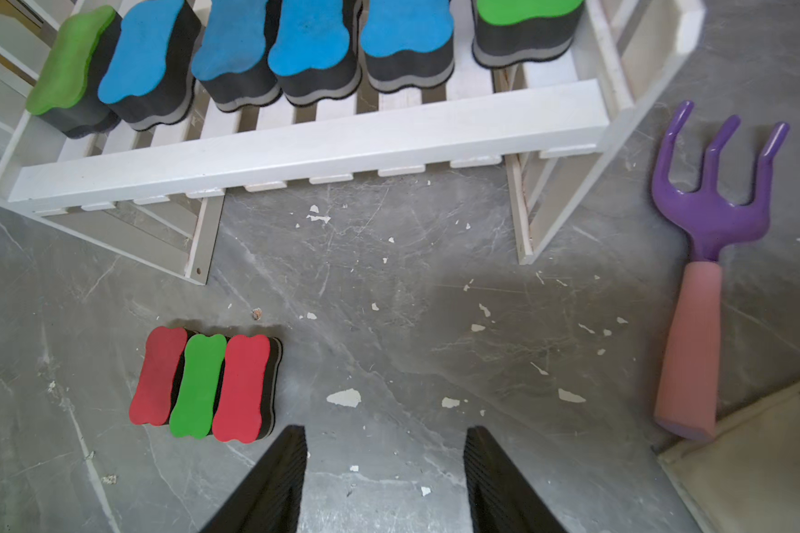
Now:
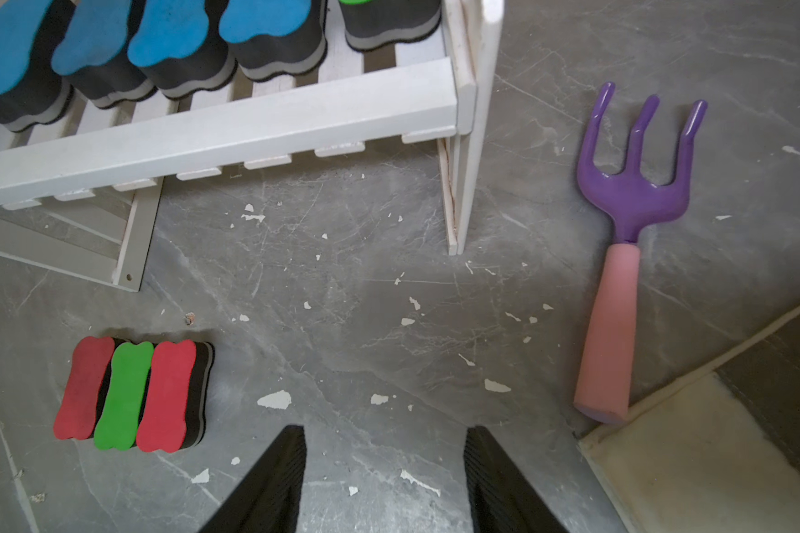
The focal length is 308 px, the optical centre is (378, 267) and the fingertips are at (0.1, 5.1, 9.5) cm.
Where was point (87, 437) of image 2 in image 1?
[163, 424]
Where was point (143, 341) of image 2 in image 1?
[215, 334]
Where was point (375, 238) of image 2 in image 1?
[442, 244]
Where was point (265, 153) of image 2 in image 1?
[401, 163]
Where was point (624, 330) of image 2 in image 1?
[707, 347]
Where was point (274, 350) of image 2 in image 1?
[342, 349]
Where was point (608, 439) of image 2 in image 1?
[692, 455]
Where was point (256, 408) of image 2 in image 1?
[326, 404]
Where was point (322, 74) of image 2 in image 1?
[450, 88]
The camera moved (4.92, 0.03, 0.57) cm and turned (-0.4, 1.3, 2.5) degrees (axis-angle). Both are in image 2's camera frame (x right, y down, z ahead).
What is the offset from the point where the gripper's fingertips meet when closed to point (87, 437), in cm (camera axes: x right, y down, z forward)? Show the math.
Match in image 1: (163, 424)
Lens distortion: small
With the camera's turn undone = (163, 424) rotated by (0.4, -1.3, -2.5) degrees = (160, 433)
Parallax in x = 160 - 87 = 73 px
Pixels from centre = 160 - 378 = -218 px
Depth = (focal length × move right - pixels from centre × move ahead) / parallax = (308 × 4.92 - (-218) × 0.57) / 73 = (1515.36 - (-124.26)) / 73 = 1639.62 / 73 = 22.5 cm
Right of the camera ≈ -21.4 cm
Down from the camera ≈ 11.7 cm
From the fingertips = (right, down, depth) - fingertips = (-21.4, 11.7, 22.5) - (0.1, 5.1, 9.5) = (-21.5, 6.6, 13.0) cm
Is that point where the fingertips would close? no
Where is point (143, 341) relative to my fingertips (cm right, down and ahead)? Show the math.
Match in image 1: (215, 334)
Lens distortion: small
With the camera's turn undone = (215, 334) rotated by (0.4, -1.3, -2.5) degrees = (209, 340)
Parallax in x = 209 - 143 = 66 px
Pixels from centre = 209 - 378 = -169 px
Depth = (focal length × move right - pixels from centre × move ahead) / parallax = (308 × 4.92 - (-169) × 0.57) / 66 = (1515.36 - (-96.33)) / 66 = 1611.69 / 66 = 24.4 cm
Right of the camera ≈ -18.7 cm
Down from the camera ≈ 5.5 cm
From the fingertips = (right, down, depth) - fingertips = (-18.7, 5.5, 24.4) - (0.1, 5.1, 9.5) = (-18.8, 0.4, 14.9) cm
Is that point where the fingertips would close? no
